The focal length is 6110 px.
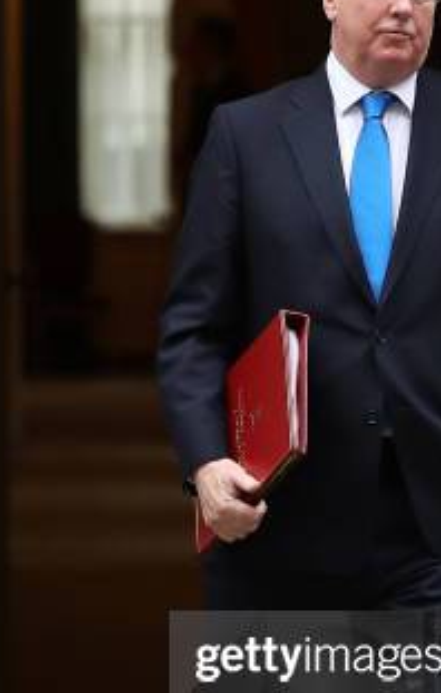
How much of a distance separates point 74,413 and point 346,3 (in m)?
36.5

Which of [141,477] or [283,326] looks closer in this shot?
[283,326]

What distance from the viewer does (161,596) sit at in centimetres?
2772

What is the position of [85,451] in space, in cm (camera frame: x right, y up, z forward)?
(-92, -71, 4157)

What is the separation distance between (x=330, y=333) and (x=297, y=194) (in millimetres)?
246

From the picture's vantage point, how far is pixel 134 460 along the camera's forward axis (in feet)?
133

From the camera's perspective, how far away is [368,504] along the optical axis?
413 inches

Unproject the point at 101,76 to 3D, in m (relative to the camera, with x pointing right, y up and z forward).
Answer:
(-1.16, 2.63, 59.76)

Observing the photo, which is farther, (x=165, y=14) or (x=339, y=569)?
(x=165, y=14)

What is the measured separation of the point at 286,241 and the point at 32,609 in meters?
16.5

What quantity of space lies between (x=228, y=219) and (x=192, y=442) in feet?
1.38

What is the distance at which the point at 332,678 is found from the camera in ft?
35.3

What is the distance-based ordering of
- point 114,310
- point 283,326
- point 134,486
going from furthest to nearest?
point 114,310 > point 134,486 > point 283,326

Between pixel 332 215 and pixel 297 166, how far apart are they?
12cm

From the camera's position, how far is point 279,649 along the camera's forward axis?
10.8 metres

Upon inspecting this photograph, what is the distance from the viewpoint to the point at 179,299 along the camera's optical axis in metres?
10.6

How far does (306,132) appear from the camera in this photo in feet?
34.7

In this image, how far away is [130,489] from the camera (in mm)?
37031

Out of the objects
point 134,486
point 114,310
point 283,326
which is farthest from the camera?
point 114,310

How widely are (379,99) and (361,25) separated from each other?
192 millimetres

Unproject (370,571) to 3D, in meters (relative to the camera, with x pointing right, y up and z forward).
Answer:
(0.26, -0.39, 10.56)

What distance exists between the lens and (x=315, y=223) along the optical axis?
34.3ft
